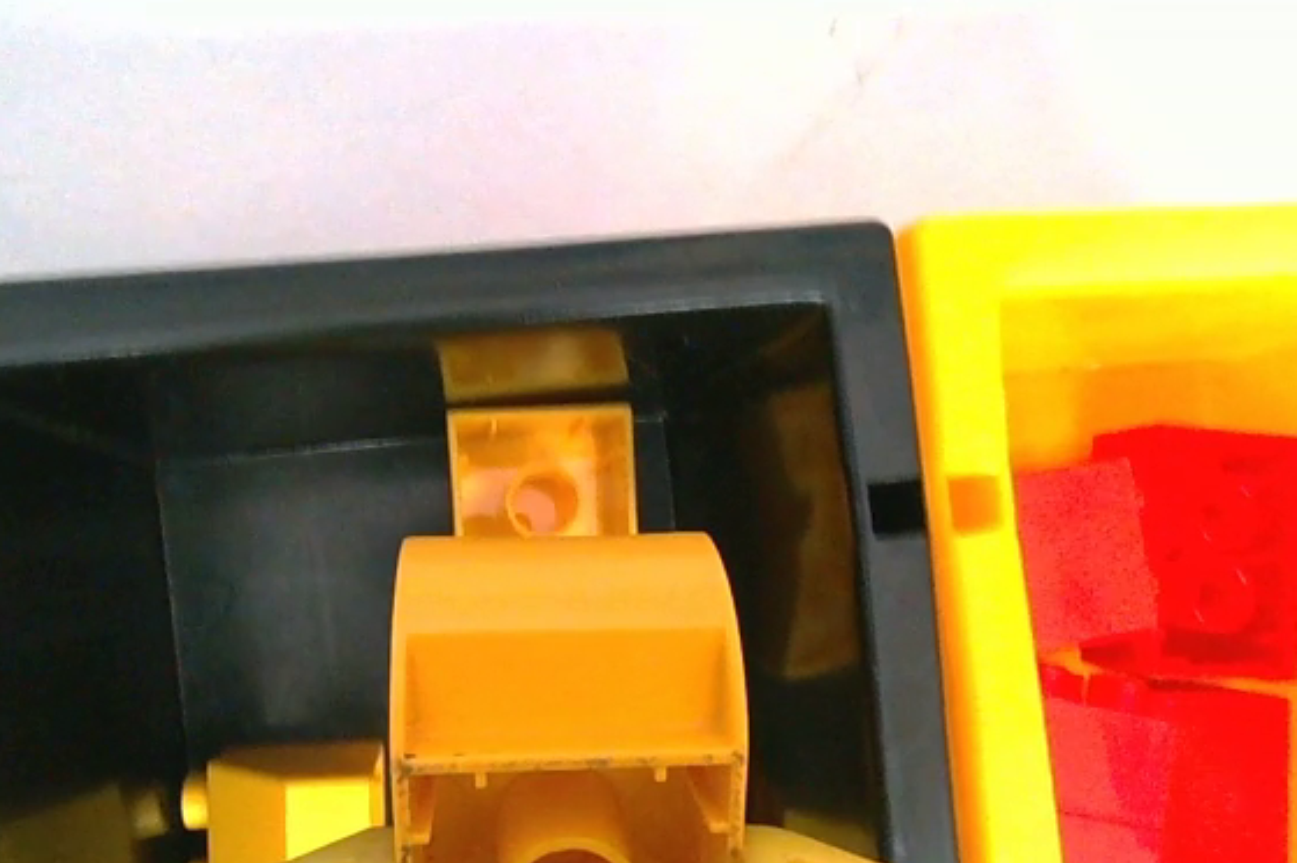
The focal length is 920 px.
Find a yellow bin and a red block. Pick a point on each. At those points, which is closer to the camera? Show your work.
Yellow bin: pixel (1022, 321), depth ≈ 12.7 cm
Red block: pixel (1089, 576), depth ≈ 16.0 cm
Compare the depths: 12.7 < 16.0
Closer: yellow bin
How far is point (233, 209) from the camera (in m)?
0.17
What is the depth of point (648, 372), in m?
0.14
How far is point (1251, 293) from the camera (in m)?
0.12
